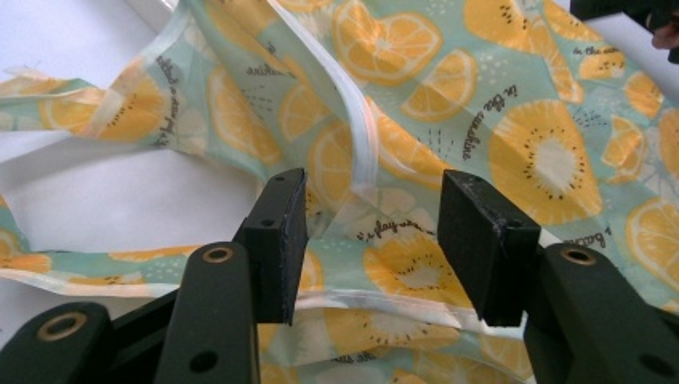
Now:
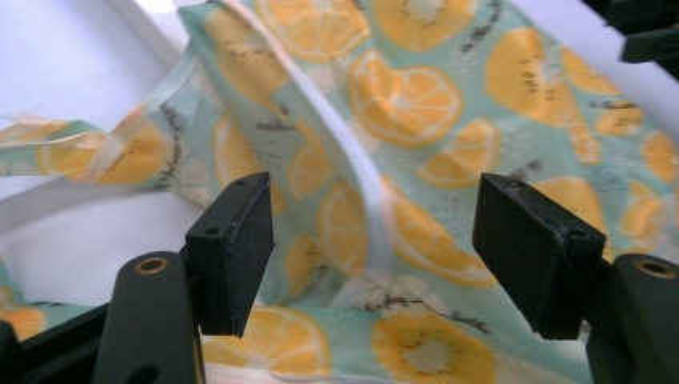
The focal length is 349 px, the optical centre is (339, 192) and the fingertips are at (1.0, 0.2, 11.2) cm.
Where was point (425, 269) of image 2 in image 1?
[410, 180]
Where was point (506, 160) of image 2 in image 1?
[484, 87]
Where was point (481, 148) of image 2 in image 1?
[460, 77]
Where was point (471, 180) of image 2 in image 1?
[452, 110]
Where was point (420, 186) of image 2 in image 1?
[405, 122]
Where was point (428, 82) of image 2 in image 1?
[409, 26]
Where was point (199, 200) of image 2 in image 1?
[198, 153]
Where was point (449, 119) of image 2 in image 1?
[429, 53]
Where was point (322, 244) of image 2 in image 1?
[314, 183]
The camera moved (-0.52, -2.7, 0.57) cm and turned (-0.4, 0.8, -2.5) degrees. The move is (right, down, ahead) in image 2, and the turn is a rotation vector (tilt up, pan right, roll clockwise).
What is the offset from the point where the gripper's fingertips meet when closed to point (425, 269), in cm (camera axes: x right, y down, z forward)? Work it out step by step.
In image 1: (410, 180)
Lens distortion: small
Without the rotation = (410, 180) rotated by (0.4, -0.8, 2.5) degrees = (405, 181)
Shift in y = 181 - 269 = -88 px
Pixels from centre = 181 - 192 = -11 px
Depth = (focal length * move down - pixels from centre * move ahead) / shift = (349 * (-2.7) - (-11) * 0.57) / (-88) = (-942.3 - (-6.27)) / (-88) = -936.03 / (-88) = 10.6 cm
Right of the camera = (x - centre x) * depth / focal length = (425 - 339) * 10.6 / 349 = 2.6 cm
Down from the camera = (y - centre y) * depth / focal length = (269 - 192) * 10.6 / 349 = 2.3 cm
From the fingertips = (right, down, depth) - fingertips = (2.6, 2.3, 10.6) - (1.0, 0.2, 11.2) = (1.6, 2.1, -0.6) cm
Would closing now pinch that exact spot? no
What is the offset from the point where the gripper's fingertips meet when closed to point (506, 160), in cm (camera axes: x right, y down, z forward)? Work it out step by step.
In image 1: (484, 87)
Lens distortion: small
Without the rotation = (484, 87) rotated by (0.4, -0.8, 2.5) degrees = (483, 91)
Shift in y = 91 - 160 = -69 px
Pixels from centre = 91 - 192 = -101 px
Depth = (focal length * move down - pixels from centre * move ahead) / shift = (349 * (-2.7) - (-101) * 0.57) / (-69) = (-942.3 - (-57.57)) / (-69) = -884.73 / (-69) = 12.8 cm
Right of the camera = (x - centre x) * depth / focal length = (506 - 339) * 12.8 / 349 = 6.1 cm
Down from the camera = (y - centre y) * depth / focal length = (160 - 192) * 12.8 / 349 = -1.2 cm
From the fingertips = (right, down, depth) - fingertips = (6.1, -1.2, 12.8) - (1.0, 0.2, 11.2) = (5.1, -1.4, 1.6) cm
Would closing now pinch that exact spot? no
